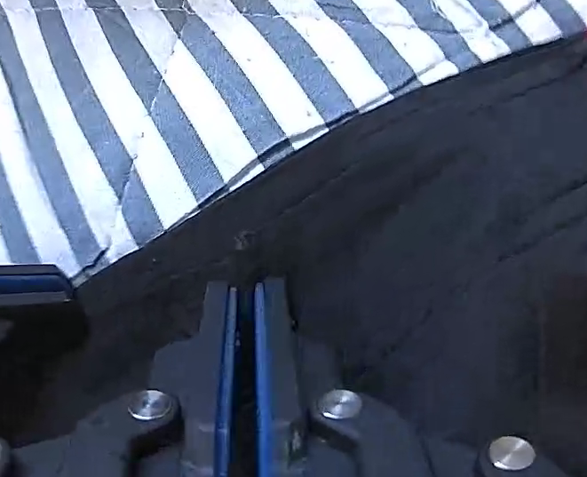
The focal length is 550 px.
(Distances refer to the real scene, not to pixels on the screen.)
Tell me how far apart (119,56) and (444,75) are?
10.6 centimetres

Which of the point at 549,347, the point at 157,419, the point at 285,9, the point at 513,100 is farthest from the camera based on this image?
the point at 285,9

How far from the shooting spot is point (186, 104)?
0.529 ft

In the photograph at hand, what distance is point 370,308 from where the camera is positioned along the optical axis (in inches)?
5.17

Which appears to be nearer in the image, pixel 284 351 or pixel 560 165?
pixel 284 351

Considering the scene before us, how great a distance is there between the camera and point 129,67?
16.9cm

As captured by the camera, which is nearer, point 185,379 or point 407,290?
point 185,379

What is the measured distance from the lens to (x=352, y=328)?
0.131 meters

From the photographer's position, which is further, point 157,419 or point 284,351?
point 284,351

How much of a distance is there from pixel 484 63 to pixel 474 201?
0.046m

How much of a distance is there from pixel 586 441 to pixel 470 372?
3.6 cm

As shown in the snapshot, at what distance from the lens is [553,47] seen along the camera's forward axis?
0.473 ft

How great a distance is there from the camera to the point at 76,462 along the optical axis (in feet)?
0.222

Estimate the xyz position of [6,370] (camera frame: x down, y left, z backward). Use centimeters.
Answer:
(3.8, 7.6, -13.2)

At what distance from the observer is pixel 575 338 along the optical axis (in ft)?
0.388

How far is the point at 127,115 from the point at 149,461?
119mm

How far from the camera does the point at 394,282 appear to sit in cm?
13.2

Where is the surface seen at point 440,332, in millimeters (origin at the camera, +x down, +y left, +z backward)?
(23, -35, -126)

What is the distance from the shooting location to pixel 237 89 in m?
0.160

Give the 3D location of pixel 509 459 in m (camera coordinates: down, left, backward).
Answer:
(0.033, -0.032, -0.072)

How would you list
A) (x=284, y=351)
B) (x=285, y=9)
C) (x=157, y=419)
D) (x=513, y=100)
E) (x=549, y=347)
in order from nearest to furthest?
(x=157, y=419) → (x=284, y=351) → (x=549, y=347) → (x=513, y=100) → (x=285, y=9)

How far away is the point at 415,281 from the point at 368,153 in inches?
1.39

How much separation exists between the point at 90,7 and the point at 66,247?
0.093 m
